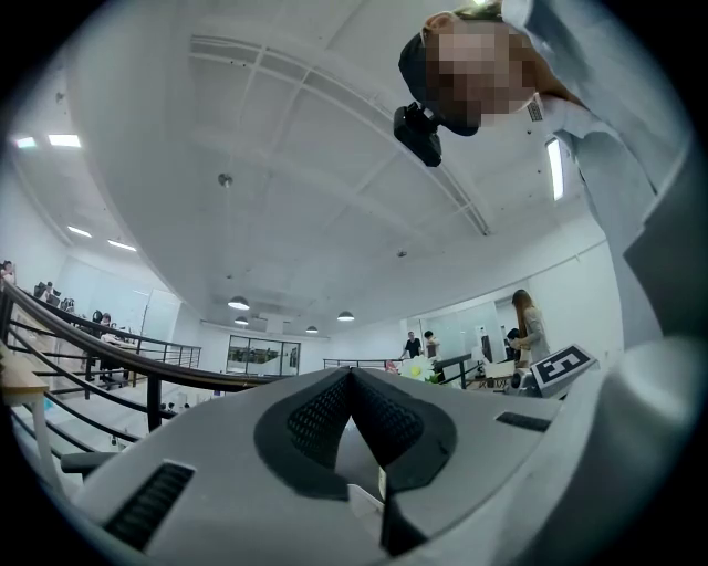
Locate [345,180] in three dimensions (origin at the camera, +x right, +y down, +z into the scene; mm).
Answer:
(-121, -1580, 2343)

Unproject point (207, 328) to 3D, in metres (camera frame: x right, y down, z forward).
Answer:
(-5.832, 1.860, 5.269)

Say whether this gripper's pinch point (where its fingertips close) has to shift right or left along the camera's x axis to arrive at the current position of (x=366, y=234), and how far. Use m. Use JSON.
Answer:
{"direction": "right", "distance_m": 0.274}

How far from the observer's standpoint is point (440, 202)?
2667 mm

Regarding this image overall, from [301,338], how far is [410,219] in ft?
19.595

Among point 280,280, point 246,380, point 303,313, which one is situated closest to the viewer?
point 246,380

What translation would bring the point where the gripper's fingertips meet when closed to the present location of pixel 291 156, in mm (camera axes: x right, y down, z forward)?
(-868, -1808, 1799)

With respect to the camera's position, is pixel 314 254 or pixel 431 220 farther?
pixel 314 254

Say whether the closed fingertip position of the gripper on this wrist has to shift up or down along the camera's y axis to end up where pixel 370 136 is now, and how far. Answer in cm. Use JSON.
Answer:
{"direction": "up", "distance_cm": 192.9}

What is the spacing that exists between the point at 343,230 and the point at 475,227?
272.8 cm

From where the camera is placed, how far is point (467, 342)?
177.07 inches

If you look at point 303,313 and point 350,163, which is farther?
point 303,313

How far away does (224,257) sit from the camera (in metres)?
3.667

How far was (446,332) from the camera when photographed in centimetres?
510.9

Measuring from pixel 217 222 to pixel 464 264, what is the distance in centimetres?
541.4

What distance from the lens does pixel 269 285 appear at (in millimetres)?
5190

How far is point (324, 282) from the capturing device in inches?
204.17

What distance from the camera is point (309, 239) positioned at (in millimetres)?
3501

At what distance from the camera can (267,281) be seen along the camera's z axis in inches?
195.12

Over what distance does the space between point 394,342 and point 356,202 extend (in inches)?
167.46

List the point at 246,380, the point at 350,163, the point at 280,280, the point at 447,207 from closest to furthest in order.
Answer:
the point at 246,380, the point at 350,163, the point at 447,207, the point at 280,280

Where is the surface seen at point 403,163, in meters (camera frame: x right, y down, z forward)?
(0.718, -1.733, 2.055)

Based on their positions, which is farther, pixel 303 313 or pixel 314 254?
pixel 303 313

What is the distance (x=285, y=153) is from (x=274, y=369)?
6.912 m

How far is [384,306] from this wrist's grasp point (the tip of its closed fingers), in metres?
5.042

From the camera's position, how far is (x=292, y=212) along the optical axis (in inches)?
111.76

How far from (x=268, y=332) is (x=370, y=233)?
5078 millimetres
